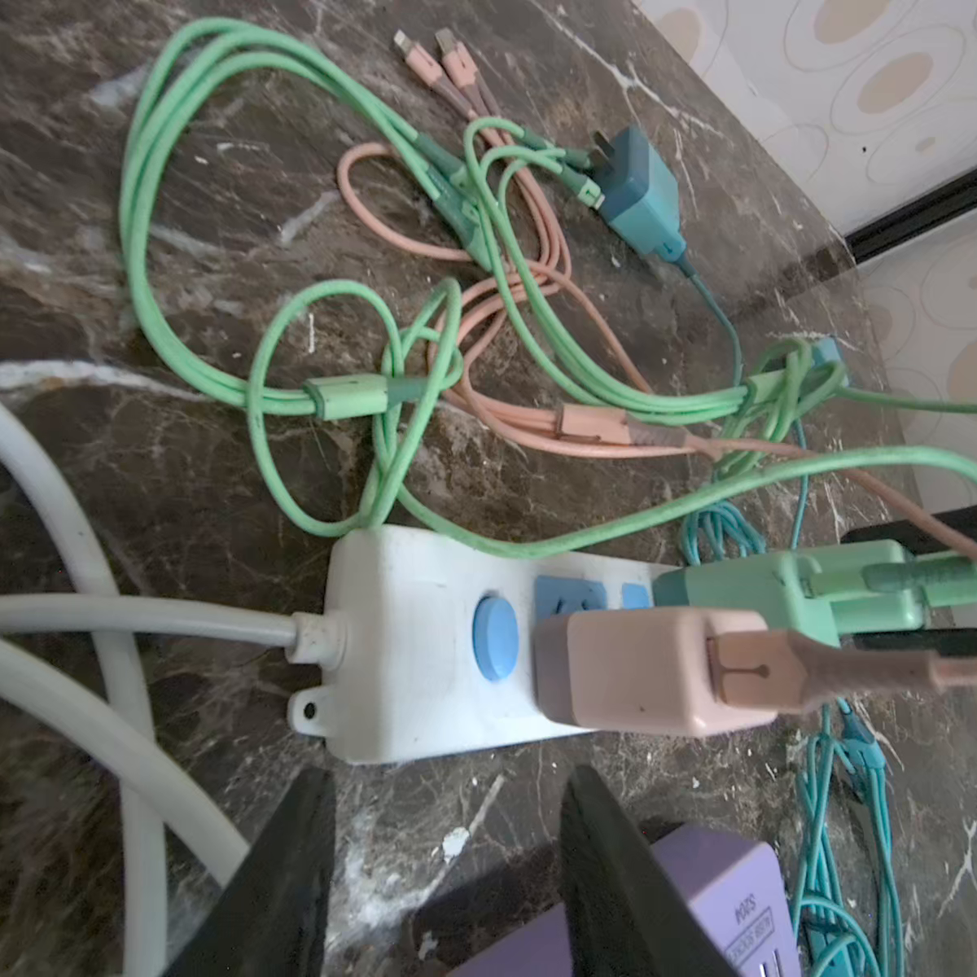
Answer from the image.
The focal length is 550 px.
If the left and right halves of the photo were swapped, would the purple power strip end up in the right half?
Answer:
No.
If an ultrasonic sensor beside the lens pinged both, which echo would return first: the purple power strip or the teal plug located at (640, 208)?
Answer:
The purple power strip.
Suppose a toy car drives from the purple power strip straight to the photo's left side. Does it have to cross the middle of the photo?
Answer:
Yes.
